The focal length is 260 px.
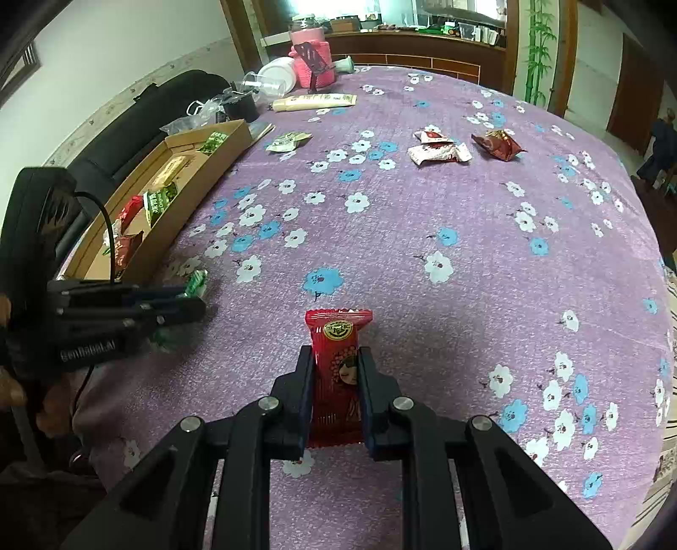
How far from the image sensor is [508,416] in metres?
0.116

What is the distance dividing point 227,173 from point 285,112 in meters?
0.179

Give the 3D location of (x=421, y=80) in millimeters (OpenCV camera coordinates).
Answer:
(166, -397, 367)

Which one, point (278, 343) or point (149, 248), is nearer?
point (278, 343)

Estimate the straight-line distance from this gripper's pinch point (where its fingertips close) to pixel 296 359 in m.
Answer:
0.039

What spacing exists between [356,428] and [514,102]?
571mm

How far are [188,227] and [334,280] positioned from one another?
0.586 ft

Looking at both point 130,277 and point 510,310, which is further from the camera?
point 130,277

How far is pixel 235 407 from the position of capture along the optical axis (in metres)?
0.144

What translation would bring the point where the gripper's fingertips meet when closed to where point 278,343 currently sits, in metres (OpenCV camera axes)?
(-0.038, 0.001, 0.036)

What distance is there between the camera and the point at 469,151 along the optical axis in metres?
0.249

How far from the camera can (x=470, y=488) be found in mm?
47

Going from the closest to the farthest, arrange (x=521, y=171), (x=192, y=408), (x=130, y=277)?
(x=192, y=408), (x=130, y=277), (x=521, y=171)

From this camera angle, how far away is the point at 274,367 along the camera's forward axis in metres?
0.157

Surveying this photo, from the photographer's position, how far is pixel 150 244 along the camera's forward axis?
203 mm

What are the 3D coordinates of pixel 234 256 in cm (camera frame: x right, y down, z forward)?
(-8.5, -2.5, 20.9)

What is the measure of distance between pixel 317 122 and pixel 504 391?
380 millimetres

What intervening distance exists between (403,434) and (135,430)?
203mm

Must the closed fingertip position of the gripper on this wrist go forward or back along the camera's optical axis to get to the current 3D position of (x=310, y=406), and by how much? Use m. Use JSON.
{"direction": "back", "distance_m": 0.045}

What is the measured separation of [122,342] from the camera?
93 mm

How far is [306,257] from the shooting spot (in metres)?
0.198

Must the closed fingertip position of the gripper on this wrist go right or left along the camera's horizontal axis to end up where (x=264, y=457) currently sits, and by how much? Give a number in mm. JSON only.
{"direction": "left", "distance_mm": 20}

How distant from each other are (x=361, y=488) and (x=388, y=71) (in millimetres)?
668

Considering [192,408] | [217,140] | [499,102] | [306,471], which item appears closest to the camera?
[306,471]

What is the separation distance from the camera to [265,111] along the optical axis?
1.298 ft

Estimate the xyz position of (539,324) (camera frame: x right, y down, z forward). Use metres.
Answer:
(0.143, 0.027, 0.140)

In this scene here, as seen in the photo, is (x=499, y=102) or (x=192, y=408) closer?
(x=192, y=408)
